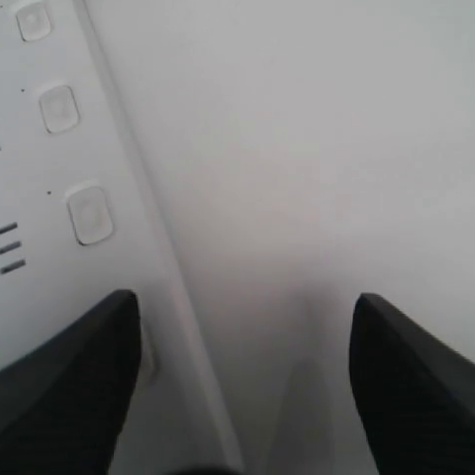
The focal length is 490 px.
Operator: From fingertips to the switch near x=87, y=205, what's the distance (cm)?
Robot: 6.3 centimeters
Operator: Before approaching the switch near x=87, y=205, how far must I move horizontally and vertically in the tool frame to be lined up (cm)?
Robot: 4.5 centimeters to the left, 2.7 centimeters up
